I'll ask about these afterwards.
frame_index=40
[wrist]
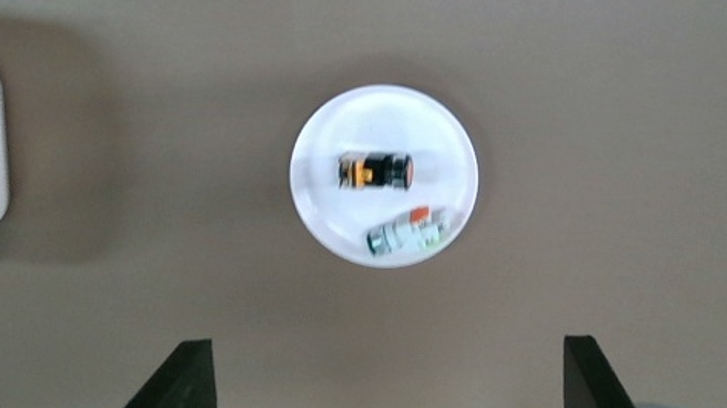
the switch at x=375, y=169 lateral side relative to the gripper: left
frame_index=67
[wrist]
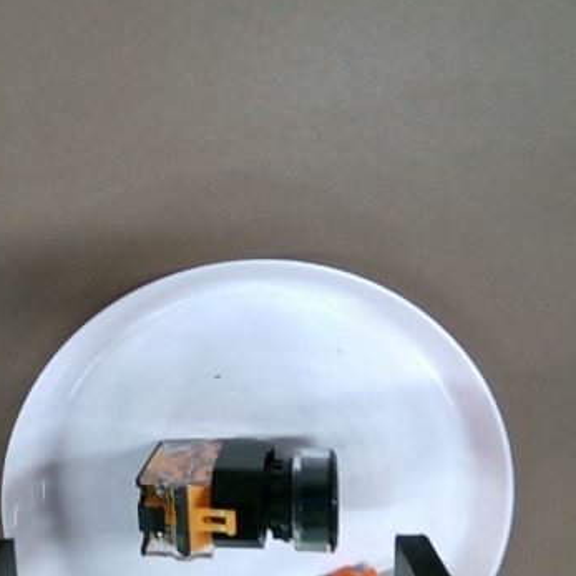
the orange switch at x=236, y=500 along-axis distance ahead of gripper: 4.5 cm
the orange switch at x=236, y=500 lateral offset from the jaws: right by 0.8 cm
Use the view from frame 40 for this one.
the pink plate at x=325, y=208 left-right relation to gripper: left
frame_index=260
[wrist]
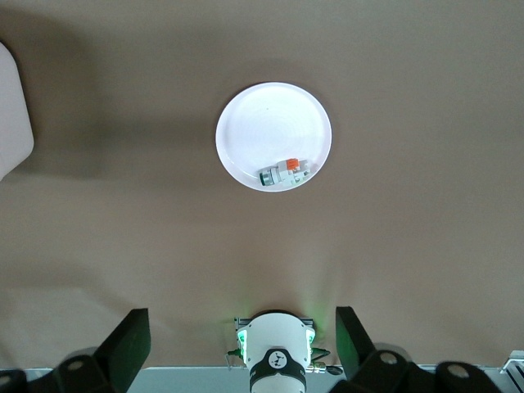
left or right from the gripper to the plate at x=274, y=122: right
